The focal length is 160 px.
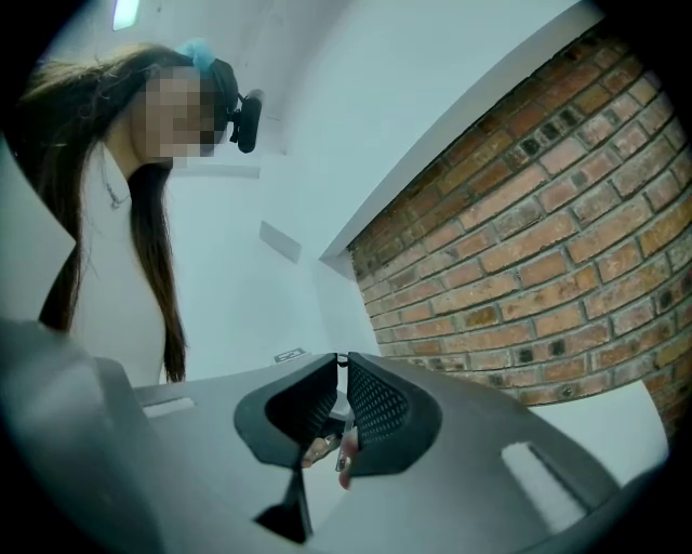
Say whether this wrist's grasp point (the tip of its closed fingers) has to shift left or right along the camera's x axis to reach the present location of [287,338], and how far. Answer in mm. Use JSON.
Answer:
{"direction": "left", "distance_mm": 224}

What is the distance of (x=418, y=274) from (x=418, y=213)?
0.190 m

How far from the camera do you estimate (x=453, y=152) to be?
0.345m

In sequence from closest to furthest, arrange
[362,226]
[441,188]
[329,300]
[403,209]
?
[441,188]
[403,209]
[362,226]
[329,300]

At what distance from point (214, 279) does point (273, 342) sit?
34.5 centimetres

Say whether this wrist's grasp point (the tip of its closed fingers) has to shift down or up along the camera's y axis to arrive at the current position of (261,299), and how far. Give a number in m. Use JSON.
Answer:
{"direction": "down", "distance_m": 0.045}

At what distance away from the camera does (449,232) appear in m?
0.397

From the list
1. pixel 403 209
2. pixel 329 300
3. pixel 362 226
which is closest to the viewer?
pixel 403 209

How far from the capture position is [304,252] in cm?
73.2

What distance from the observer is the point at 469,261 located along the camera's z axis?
35.8cm

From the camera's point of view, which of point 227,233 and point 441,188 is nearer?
point 441,188

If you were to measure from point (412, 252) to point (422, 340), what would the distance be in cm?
28.8

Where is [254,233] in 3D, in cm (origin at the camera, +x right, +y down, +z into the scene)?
(-42.8, -19.3, 68.6)

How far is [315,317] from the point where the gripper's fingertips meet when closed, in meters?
0.575

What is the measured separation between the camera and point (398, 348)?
1.883 feet

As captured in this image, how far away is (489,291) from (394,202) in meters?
0.408

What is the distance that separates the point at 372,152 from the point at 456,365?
2.129 ft

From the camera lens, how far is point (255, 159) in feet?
2.655

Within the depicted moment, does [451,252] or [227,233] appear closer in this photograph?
[451,252]

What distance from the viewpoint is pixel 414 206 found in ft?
1.564

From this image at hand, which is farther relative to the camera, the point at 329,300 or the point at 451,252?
the point at 329,300

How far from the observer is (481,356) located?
12.86 inches

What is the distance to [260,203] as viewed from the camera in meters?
0.747

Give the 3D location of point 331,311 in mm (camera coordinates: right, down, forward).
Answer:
(-66, 155, 679)

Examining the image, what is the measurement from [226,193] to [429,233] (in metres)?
0.962

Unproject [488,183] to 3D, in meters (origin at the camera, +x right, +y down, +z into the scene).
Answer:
(0.347, -0.224, 0.294)

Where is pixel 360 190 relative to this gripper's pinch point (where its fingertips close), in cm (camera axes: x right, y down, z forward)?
(4.7, -29.8, 33.9)
